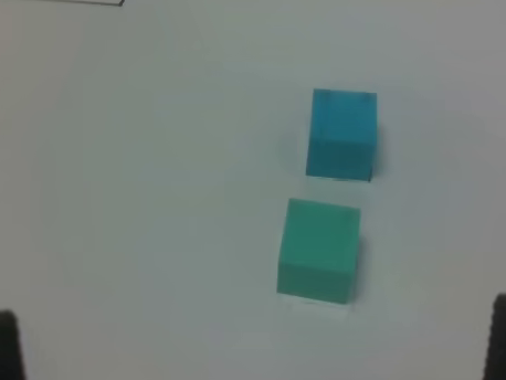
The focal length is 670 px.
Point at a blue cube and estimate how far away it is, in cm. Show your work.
Position in the image: (343, 133)
Endpoints: (339, 179), (347, 92)
Apparent size = √((347 − 339)² + (179 − 92)²) = 87 px
Real size ≈ 5.5 cm
Depth = focal length × real size / apparent size = 670 × 5.5 / 87 = 42.4 cm
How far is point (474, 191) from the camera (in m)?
0.426
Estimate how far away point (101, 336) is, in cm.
37.0
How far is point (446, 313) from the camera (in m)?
0.376
